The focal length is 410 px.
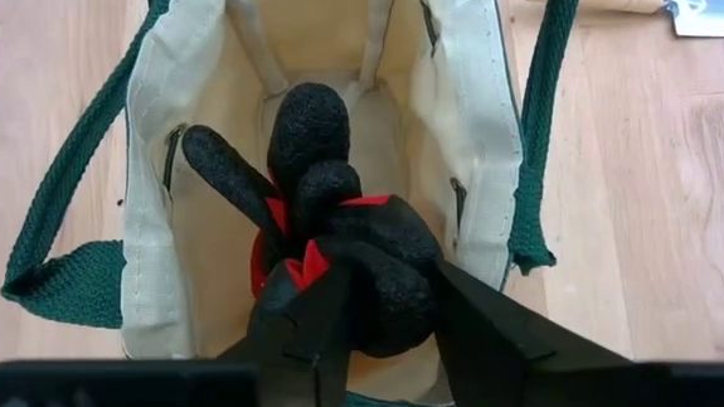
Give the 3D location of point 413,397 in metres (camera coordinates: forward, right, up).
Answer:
(0.105, 0.013, -0.050)

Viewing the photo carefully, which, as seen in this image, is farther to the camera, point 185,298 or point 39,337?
point 39,337

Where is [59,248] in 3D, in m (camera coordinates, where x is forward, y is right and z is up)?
(0.257, -0.198, -0.030)

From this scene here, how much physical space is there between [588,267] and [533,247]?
166 mm

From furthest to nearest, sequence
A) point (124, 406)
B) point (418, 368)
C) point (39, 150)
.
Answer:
point (39, 150) > point (418, 368) > point (124, 406)

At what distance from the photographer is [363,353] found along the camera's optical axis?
0.096 meters

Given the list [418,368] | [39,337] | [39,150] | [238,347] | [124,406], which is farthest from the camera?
[39,150]

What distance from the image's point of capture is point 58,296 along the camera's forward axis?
0.113 m

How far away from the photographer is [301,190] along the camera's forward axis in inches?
4.37

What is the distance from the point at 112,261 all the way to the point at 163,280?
16 mm

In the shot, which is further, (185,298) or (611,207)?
(611,207)

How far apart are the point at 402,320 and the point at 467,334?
0.014m

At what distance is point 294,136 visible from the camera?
4.54 inches

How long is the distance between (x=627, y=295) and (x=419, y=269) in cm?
21.4

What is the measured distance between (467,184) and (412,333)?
5.3 cm

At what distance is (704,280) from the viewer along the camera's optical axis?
0.815 feet

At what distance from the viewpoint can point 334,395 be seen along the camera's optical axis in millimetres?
76

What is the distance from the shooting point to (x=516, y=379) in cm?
6.1

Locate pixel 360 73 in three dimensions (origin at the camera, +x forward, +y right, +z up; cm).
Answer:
(26.2, -0.1, 8.3)

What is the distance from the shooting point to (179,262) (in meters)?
0.118

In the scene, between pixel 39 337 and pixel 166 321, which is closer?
pixel 166 321

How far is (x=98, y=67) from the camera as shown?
0.286 m
